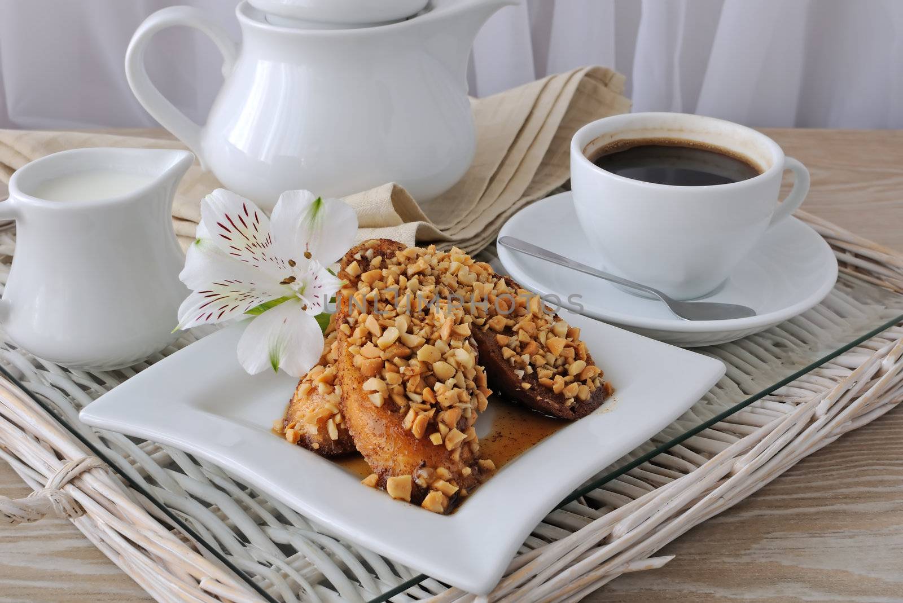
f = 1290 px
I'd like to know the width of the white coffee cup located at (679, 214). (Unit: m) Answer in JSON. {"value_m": 0.084}
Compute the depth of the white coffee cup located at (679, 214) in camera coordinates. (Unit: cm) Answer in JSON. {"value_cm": 56.1}
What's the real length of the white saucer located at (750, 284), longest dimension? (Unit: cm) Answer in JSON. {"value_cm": 15.6}
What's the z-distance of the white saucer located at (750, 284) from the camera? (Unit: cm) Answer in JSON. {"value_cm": 60.6}
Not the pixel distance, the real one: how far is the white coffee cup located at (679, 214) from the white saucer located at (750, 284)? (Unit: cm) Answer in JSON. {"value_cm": 6.9}
